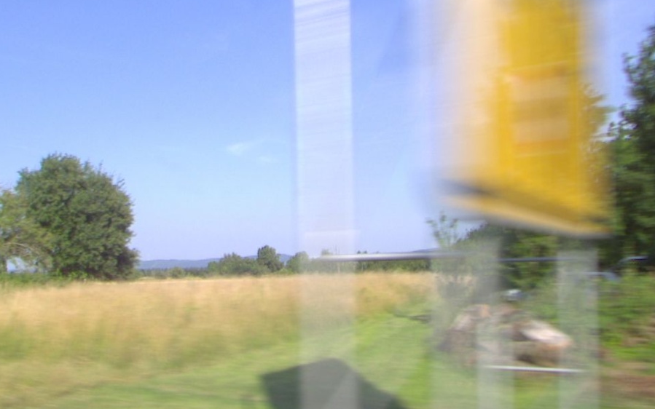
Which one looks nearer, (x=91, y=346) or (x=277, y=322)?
(x=91, y=346)

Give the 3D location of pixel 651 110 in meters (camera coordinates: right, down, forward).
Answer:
(7.39, -2.02, 17.90)

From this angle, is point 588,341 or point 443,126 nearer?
point 443,126

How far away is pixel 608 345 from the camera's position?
13443 mm

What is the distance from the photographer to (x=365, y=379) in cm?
1198

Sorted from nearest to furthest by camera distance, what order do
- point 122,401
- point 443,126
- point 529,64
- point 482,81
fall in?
point 443,126, point 482,81, point 529,64, point 122,401

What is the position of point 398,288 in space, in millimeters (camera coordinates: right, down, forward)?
(3299, 3877, 34370)

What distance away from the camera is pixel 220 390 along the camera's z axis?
10173 millimetres

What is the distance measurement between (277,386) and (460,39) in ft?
29.0

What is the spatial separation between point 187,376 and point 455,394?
420 cm

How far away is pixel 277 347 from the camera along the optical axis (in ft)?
52.7

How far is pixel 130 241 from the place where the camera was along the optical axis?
49167 millimetres

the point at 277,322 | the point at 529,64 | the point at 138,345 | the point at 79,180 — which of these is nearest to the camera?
the point at 529,64

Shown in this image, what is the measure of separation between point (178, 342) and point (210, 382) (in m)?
1.90

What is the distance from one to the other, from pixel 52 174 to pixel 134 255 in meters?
8.31

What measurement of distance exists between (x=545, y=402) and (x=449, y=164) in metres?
7.93

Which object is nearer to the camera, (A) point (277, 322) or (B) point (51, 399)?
(B) point (51, 399)

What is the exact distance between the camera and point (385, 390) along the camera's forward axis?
1061 cm

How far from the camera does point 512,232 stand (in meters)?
18.4

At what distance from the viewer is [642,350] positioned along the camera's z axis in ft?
45.8

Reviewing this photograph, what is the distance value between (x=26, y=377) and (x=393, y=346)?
30.5ft

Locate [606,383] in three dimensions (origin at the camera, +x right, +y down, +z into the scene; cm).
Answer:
(404, 255, 1084)

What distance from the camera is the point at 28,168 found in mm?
45230
